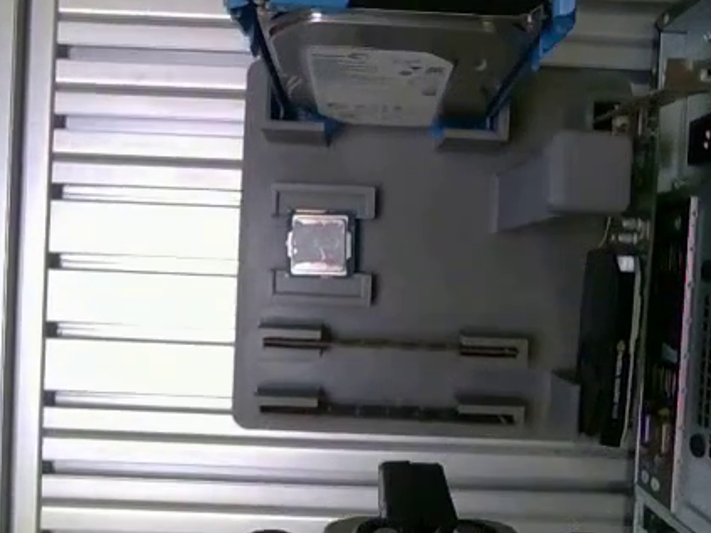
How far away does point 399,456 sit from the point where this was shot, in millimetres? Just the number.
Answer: 376
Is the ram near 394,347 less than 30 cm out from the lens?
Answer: No
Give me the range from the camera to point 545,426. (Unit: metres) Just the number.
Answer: 0.368
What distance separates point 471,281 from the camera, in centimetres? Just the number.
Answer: 36.8
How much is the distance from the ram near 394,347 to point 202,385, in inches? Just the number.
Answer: 4.4
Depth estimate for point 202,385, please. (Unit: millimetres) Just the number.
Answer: 377
